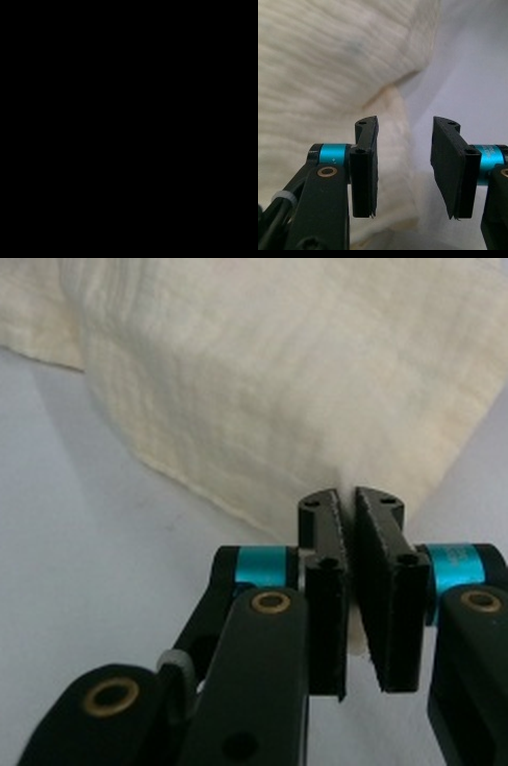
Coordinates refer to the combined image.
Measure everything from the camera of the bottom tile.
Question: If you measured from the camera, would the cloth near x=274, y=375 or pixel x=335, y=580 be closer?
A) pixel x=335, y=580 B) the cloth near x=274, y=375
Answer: A) pixel x=335, y=580

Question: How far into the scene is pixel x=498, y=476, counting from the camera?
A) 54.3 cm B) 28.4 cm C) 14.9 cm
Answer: C) 14.9 cm

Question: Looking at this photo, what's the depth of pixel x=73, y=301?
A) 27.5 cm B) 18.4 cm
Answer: B) 18.4 cm

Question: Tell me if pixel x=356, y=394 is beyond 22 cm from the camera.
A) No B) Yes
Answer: A) No

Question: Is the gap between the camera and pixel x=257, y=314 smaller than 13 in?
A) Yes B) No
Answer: A) Yes

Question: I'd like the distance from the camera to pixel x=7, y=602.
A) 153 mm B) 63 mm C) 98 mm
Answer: A) 153 mm

